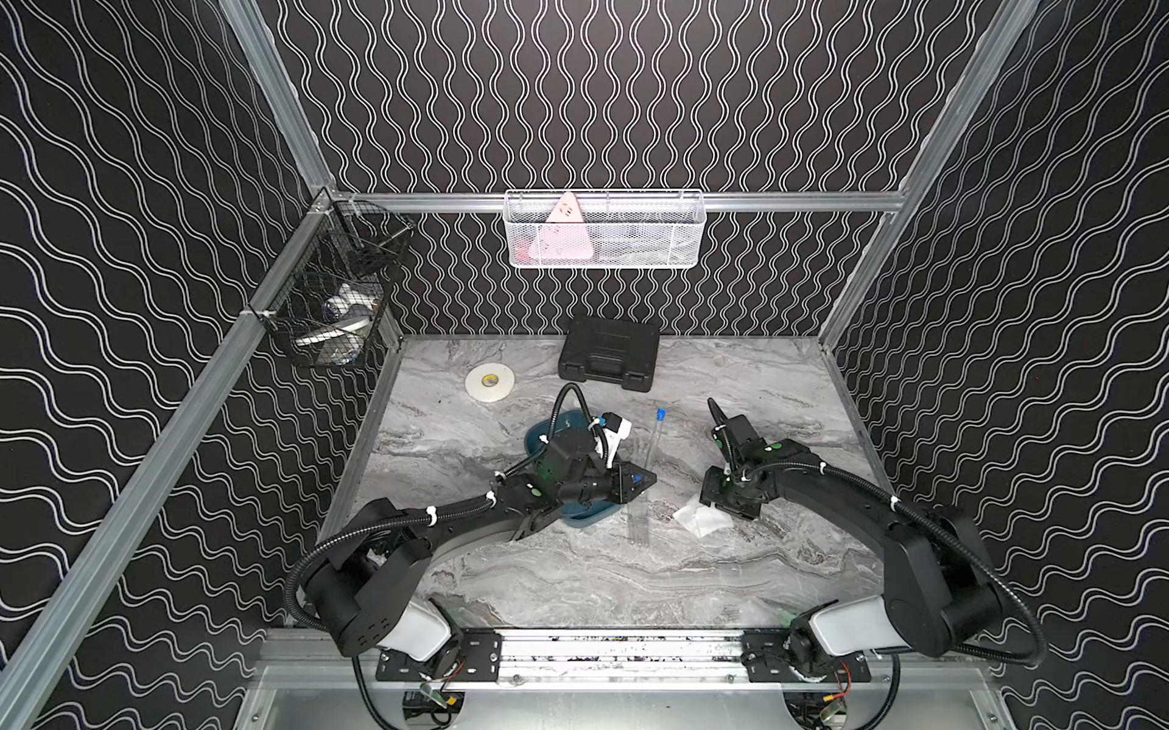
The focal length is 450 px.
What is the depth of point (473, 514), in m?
0.547
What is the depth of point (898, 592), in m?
0.462
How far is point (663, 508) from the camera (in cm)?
93.0
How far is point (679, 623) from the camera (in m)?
0.799
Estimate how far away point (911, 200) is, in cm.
93.1
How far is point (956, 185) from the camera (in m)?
0.834
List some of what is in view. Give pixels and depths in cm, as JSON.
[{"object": "black plastic tool case", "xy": [621, 353], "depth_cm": 114.0}, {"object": "pink triangular card", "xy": [564, 236], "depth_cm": 88.0}, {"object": "white tape roll", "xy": [487, 382], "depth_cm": 113.8}, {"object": "white wire basket", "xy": [548, 229], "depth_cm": 91.3}]
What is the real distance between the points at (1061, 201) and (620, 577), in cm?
88.6
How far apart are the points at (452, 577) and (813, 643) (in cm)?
60.8
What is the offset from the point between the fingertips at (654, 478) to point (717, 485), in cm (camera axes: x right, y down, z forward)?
11.4, 1.6, 1.4
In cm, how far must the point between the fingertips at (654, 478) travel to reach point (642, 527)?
15.6
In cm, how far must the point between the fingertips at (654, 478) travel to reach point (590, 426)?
15.7
